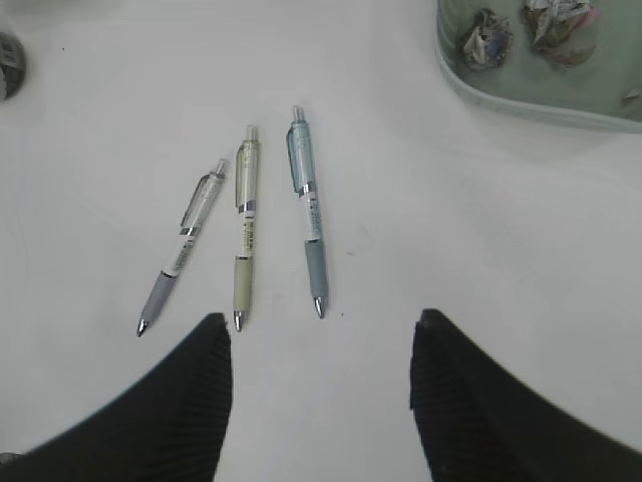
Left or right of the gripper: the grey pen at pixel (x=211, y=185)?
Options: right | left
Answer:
left
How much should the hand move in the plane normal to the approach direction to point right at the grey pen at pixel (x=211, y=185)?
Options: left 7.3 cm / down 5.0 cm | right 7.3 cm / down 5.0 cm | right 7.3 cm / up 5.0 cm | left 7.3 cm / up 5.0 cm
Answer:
left 7.3 cm / down 5.0 cm
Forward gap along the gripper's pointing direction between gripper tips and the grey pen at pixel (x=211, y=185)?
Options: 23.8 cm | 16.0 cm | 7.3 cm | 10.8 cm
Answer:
23.8 cm
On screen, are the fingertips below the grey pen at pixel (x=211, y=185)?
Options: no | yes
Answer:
yes
